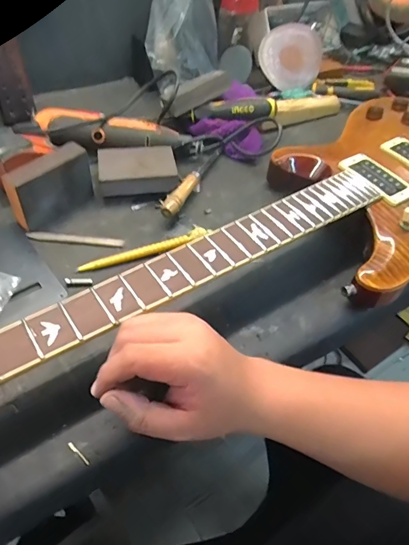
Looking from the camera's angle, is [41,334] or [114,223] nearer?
[41,334]

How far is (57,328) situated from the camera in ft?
1.105

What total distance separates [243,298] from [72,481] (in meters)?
0.252

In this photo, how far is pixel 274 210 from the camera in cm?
45.2

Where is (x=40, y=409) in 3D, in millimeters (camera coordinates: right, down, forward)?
(-144, 121, 359)

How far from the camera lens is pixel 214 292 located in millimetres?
461

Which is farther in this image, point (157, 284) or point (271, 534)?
point (271, 534)

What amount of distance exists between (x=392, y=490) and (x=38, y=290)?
0.390 m

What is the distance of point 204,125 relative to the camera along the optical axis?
2.054 ft

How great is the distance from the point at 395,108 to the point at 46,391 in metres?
0.645

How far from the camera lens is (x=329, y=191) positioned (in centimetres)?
48.1

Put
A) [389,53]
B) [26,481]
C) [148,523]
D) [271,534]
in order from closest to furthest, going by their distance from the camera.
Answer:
[26,481], [271,534], [389,53], [148,523]

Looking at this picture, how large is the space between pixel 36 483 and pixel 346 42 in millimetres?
922

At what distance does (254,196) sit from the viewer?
0.562m

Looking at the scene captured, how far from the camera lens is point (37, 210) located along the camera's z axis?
477 mm

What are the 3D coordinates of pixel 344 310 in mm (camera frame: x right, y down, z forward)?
(159, 43, 462)

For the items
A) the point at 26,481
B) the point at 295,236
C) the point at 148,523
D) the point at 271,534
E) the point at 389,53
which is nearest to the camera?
the point at 26,481

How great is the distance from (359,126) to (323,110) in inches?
4.23

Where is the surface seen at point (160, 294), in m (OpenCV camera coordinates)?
(-0.040, 0.020, 0.370)

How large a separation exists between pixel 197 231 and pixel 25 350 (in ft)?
0.801

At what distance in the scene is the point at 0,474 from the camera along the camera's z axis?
325 millimetres

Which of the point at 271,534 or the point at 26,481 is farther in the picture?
the point at 271,534

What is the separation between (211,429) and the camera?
31.2cm
